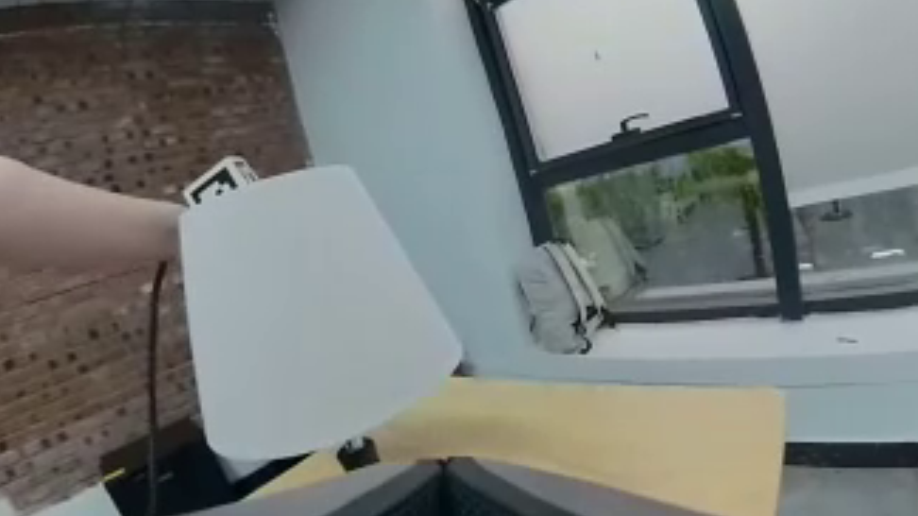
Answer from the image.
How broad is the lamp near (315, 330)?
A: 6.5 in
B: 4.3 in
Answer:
A
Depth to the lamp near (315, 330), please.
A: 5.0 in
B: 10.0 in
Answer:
B
